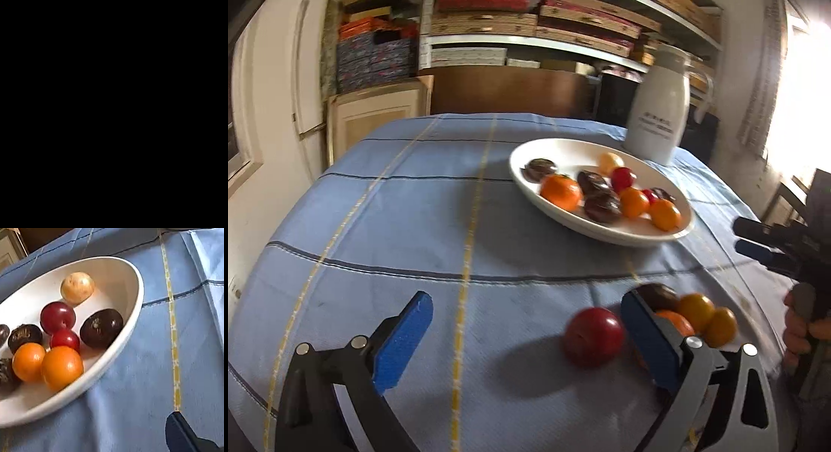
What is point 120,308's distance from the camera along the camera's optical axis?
26.2 centimetres

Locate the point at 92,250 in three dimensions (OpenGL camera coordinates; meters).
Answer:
(-0.034, 0.172, -0.464)

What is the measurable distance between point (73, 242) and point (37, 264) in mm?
99

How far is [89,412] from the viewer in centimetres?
19.4

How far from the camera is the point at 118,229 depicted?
1.583 ft

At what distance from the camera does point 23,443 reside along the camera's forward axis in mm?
200

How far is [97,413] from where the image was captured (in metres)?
0.189

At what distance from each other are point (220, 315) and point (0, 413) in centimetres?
22.3

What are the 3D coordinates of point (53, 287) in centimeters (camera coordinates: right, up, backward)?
(-8.6, 7.8, -36.2)

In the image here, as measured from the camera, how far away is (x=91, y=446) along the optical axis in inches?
6.73

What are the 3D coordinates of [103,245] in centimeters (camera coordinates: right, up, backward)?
(-1.3, 17.8, -45.4)

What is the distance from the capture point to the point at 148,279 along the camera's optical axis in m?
0.302

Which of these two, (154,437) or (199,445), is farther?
(154,437)

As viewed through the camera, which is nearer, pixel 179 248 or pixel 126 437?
pixel 126 437

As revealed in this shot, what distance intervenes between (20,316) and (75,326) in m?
0.123

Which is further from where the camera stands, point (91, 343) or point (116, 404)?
point (91, 343)

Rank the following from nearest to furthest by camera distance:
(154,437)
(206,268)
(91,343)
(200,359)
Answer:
(154,437), (200,359), (91,343), (206,268)

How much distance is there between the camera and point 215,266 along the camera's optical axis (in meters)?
0.259

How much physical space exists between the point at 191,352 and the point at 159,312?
0.219 ft

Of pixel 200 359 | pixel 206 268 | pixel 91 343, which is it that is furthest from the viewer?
pixel 206 268

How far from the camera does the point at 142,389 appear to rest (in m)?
0.192

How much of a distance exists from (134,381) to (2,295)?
44.1 centimetres

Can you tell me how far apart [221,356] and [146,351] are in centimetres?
6.6
